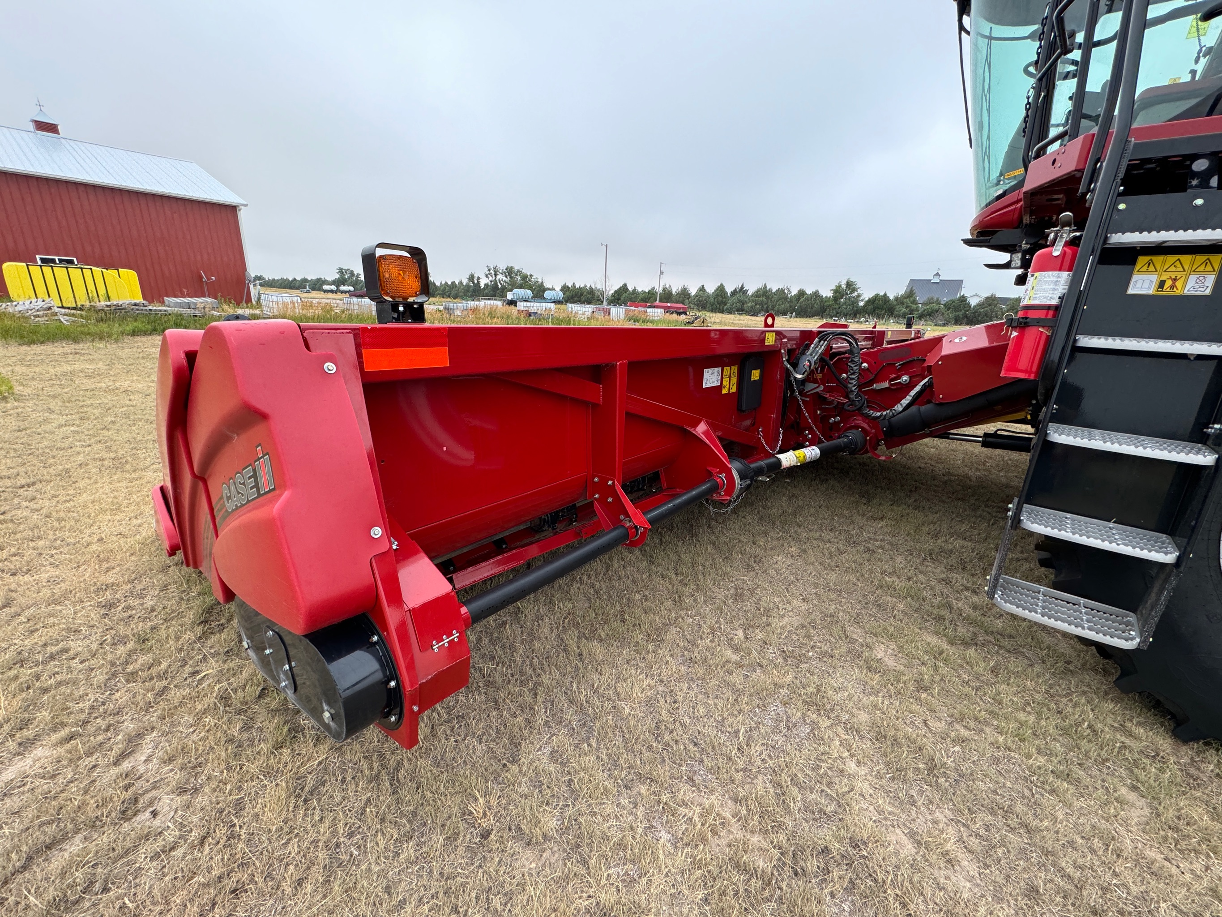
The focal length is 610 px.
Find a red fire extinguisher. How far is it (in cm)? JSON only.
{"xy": [1040, 303], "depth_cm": 188.5}
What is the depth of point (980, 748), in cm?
195.7
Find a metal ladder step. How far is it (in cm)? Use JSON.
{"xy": [1132, 444], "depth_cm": 172.8}
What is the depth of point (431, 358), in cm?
163.4
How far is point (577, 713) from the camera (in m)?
2.06
